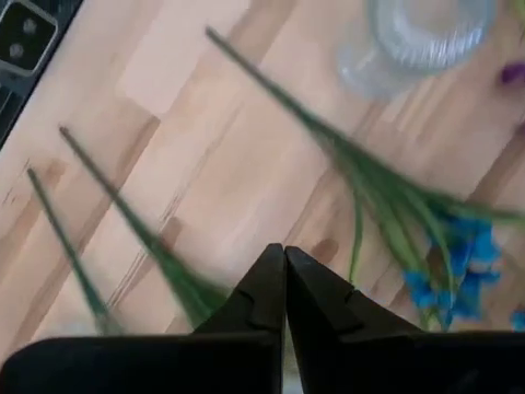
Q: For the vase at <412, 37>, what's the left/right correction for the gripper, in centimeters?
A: Right by 6.0 cm.
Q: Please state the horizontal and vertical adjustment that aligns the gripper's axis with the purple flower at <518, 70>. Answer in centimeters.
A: Right by 16.4 cm / up by 5.3 cm.
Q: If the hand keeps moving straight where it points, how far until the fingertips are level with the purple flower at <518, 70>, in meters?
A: Approx. 0.152 m.
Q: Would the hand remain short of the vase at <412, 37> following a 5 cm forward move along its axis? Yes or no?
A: Yes.
